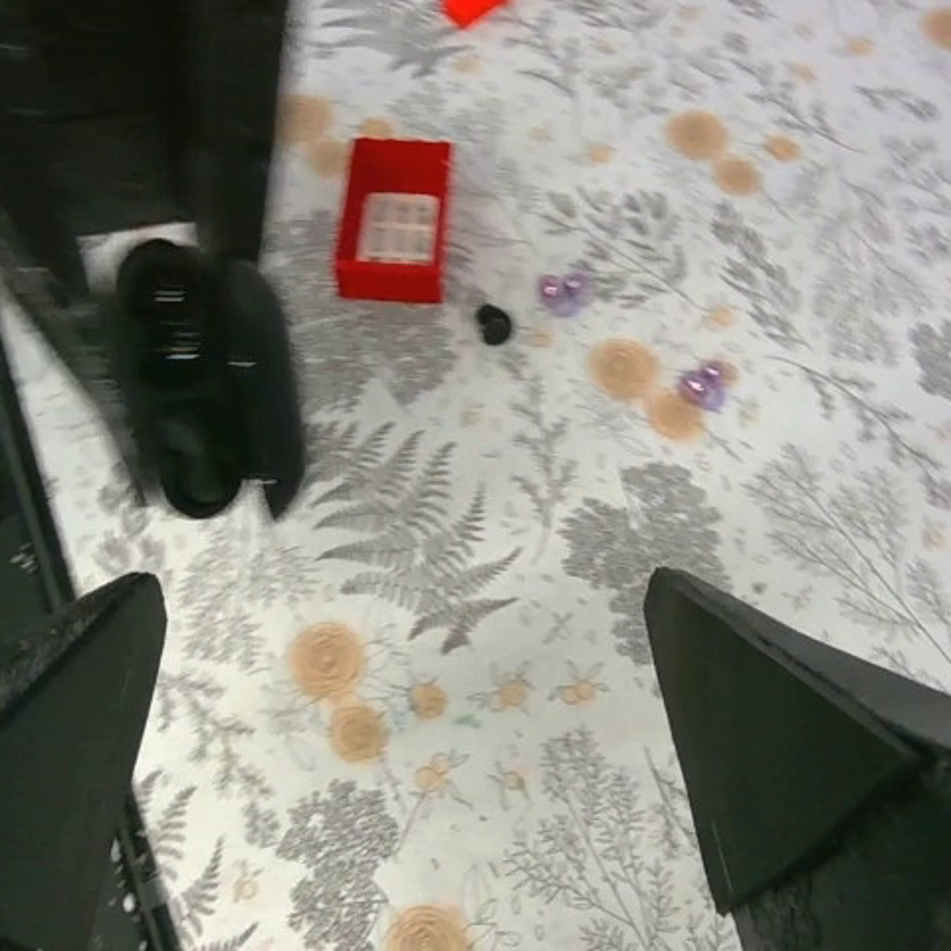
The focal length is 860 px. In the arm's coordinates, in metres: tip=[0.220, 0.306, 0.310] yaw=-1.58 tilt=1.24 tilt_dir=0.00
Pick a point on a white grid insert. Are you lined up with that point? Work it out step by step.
White grid insert: pixel (397, 222)
Spot straight below the gripper: (438, 739)
Offset right in the picture ≈ -0.021 m
Offset up in the picture ≈ 0.315 m
Picture right, in the arm's axes = (cos(yaw), sin(yaw)) = (cos(-1.58), sin(-1.58)) = (-0.009, -1.000)
Picture up, in the arm's axes = (-sin(yaw), cos(yaw)) = (1.000, -0.009)
Move = offset right · picture right + offset up · picture up = -0.021 · (-0.009, -1.000) + 0.315 · (1.000, -0.009) = (0.315, 0.018) m
Goal = tip + move = (0.220, 0.306) + (0.315, 0.018) = (0.535, 0.324) m
Length of the move = √(0.315² + 0.018²) = 0.316 m
Lined up (within 0.02 m)? 0.316 ≥ 0.02, so no
